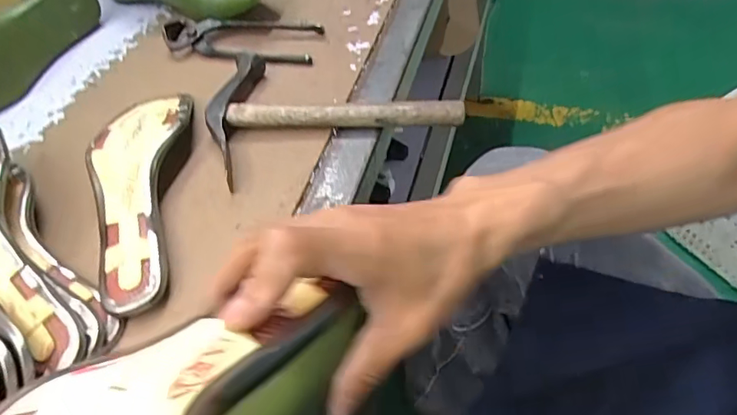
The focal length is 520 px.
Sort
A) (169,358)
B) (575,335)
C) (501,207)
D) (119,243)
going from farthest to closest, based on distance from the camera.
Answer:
(119,243) → (575,335) → (501,207) → (169,358)

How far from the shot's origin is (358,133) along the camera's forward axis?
471mm

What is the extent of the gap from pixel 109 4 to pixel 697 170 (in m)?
0.654

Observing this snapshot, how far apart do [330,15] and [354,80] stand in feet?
0.375

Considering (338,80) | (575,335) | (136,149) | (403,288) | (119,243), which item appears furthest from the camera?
(338,80)

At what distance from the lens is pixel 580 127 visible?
5.201 feet

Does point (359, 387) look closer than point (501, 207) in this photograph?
Yes

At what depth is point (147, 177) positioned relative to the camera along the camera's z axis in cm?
42.2

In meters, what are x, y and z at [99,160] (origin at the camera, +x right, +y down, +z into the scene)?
(-0.222, -0.039, 0.433)

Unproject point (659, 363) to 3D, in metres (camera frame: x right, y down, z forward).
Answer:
(0.198, 0.106, 0.355)

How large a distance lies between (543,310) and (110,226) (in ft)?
1.070

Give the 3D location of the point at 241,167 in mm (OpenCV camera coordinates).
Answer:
(-111, -35, 459)

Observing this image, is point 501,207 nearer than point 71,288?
Yes

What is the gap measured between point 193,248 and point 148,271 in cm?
3.8

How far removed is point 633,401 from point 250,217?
0.310m

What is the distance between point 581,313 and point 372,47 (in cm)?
34.3

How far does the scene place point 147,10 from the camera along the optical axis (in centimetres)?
64.1

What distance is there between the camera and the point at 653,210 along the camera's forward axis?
307 millimetres

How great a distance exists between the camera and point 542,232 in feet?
0.932

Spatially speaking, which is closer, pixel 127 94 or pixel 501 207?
pixel 501 207

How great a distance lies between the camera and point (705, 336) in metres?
0.354

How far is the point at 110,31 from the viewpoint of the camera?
61.7cm

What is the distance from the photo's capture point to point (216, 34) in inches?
22.91
